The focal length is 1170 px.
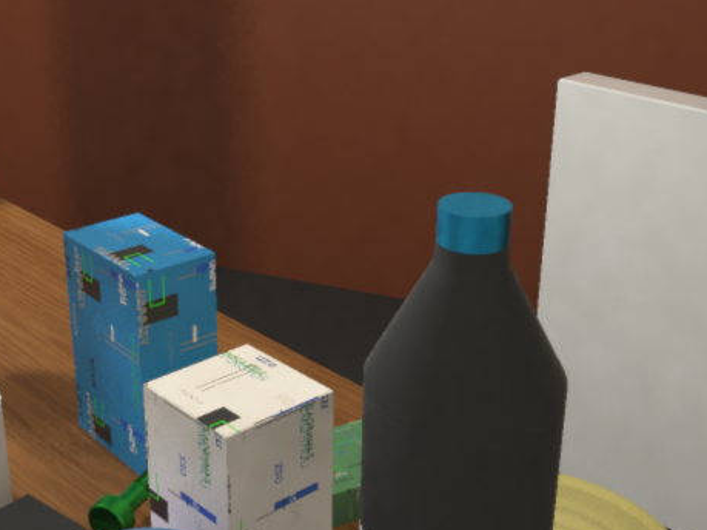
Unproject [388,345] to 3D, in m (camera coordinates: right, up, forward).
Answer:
(0.015, -0.035, 0.502)

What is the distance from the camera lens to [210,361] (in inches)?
24.28

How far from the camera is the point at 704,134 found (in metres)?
2.11

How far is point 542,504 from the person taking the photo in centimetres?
51.0

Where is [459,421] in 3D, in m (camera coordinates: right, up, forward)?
(0.043, -0.063, 0.477)

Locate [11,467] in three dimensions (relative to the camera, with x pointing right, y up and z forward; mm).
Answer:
(-254, -151, 854)

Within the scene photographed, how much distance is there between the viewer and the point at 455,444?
0.48m

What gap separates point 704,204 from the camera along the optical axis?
214.9 cm

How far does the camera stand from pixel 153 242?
0.83 meters

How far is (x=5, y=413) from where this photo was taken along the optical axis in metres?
0.93

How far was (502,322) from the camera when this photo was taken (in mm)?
483

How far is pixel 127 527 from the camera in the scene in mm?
765
